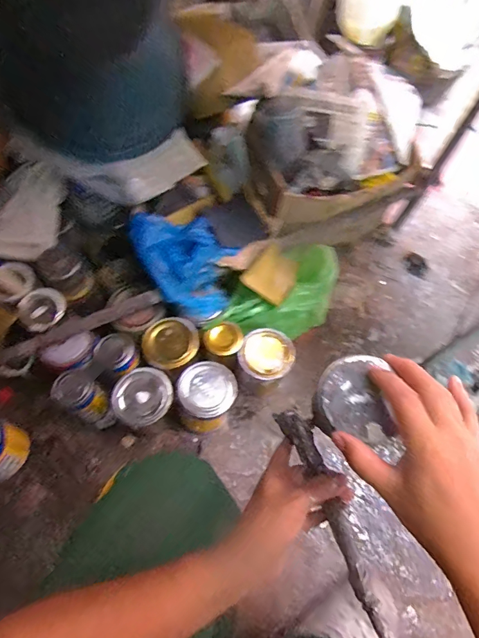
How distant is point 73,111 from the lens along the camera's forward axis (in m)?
0.582

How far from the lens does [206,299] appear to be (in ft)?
2.541

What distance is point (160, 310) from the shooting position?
0.757 m

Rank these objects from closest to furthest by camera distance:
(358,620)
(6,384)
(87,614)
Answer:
(87,614), (358,620), (6,384)

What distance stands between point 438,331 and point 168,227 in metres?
0.660

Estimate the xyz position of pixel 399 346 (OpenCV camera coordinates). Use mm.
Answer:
(375, 65, 907)

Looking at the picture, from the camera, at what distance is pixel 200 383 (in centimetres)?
72.9

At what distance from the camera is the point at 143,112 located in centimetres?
74.3

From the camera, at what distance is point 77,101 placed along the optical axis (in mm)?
581

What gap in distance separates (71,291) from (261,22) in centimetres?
80.4

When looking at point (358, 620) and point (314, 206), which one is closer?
point (358, 620)

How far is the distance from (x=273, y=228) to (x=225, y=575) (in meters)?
0.606

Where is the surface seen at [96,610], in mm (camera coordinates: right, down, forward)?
(-122, 248, 346)

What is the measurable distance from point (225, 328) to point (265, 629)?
52.6 cm

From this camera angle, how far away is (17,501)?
2.517 ft

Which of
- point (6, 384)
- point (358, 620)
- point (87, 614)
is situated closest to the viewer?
point (87, 614)

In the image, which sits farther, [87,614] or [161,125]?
[161,125]

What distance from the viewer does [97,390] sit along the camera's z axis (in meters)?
0.748

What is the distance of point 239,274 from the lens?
0.780 m

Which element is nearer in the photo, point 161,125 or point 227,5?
point 161,125

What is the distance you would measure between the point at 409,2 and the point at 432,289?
0.801 metres

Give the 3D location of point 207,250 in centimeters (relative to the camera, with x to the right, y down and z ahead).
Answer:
(-6.0, -13.1, 75.0)

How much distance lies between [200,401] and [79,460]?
0.292 metres
